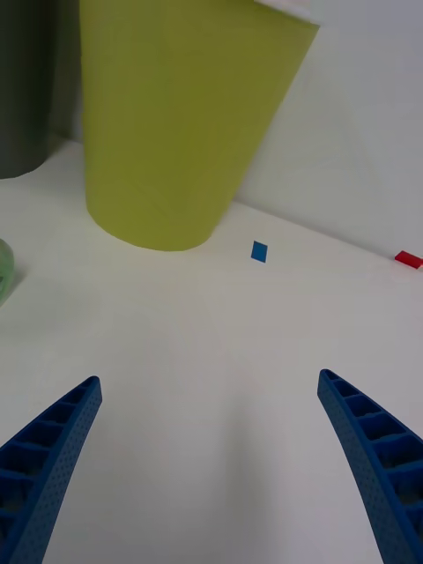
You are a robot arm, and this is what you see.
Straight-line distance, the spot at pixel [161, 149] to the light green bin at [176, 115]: 32 millimetres.
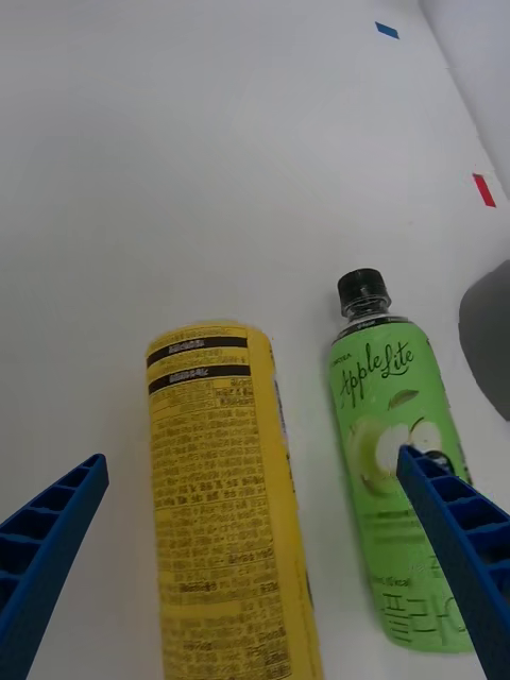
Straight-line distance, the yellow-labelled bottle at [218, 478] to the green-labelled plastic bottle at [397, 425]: 104 millimetres.
